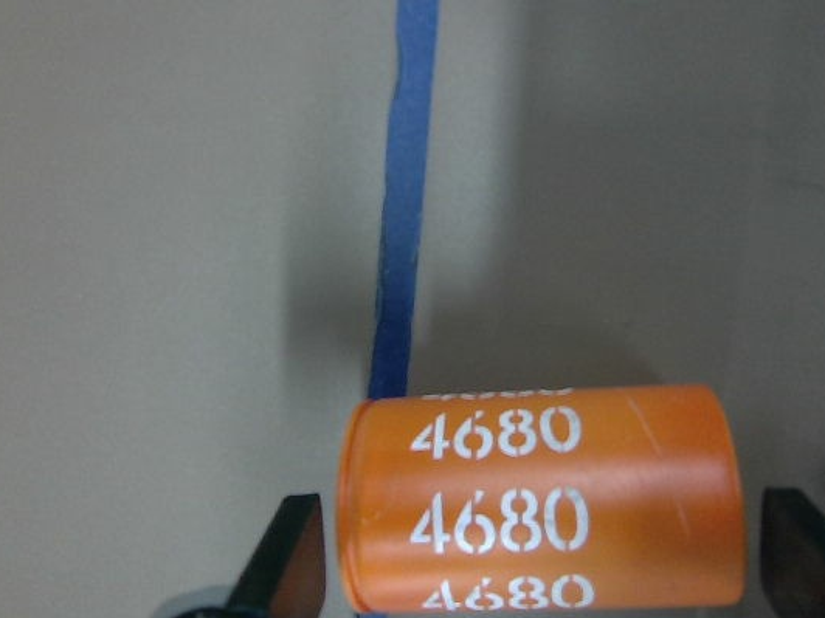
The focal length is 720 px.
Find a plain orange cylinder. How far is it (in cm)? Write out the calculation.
Position in the image: (532, 499)
Edges: (337, 507), (740, 494)
Apparent size = sqrt((740 - 337)^2 + (507 - 494)^2) = 403 px
Physical size: about 7.9 cm
Distance = focal length * physical size / apparent size = 720 * 7.9 / 403 = 14.1 cm
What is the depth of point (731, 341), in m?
0.18
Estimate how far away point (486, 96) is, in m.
0.17
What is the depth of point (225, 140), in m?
0.18
